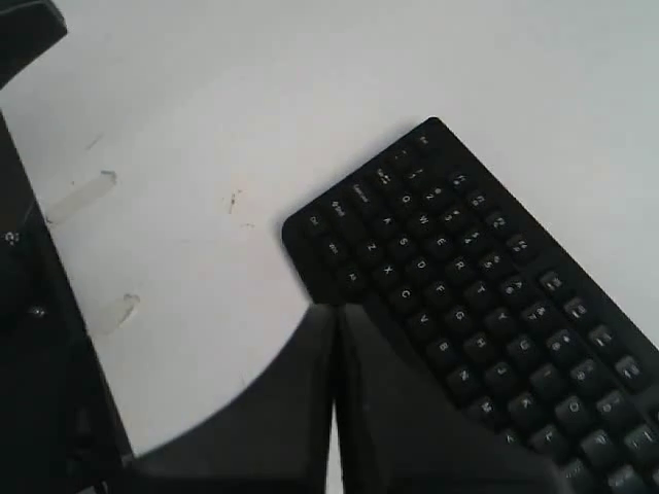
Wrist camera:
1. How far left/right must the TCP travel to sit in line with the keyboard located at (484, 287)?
Just about 9.2 centimeters right.
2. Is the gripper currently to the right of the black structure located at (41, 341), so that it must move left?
yes
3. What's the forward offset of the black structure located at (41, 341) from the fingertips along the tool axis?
Around 22.1 centimeters to go.
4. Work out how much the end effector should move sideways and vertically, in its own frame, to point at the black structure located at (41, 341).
Go 20.7 centimeters left and 13.4 centimeters down.
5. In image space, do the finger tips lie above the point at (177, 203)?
No.
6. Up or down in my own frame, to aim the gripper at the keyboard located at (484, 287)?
It's down in the gripper's frame.
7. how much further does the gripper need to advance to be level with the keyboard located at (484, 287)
Close to 16.8 centimeters.
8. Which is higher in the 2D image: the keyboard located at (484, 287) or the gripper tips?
The keyboard located at (484, 287) is higher in the 2D image.
